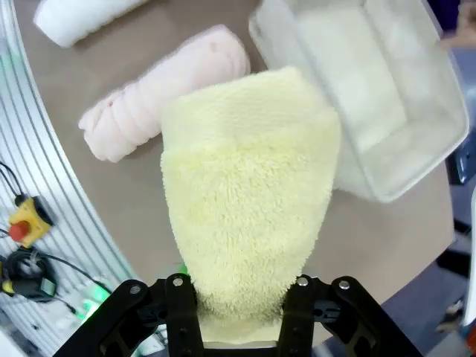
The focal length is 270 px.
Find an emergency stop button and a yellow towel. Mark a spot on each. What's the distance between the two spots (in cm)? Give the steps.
Emergency stop button: pixel (26, 220), depth ≈ 41.3 cm
Yellow towel: pixel (249, 201), depth ≈ 9.1 cm
Offset in the image plane ≈ 43.3 cm
Depth offset = 41.3 - 9.1 = 32.2 cm
Total distance = √(offset in the image plane² + depth offset²) = √(43.3² + 32.2²) = 54.0 cm
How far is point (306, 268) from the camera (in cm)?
41.6
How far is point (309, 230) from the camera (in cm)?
10.1
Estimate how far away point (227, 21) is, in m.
0.328
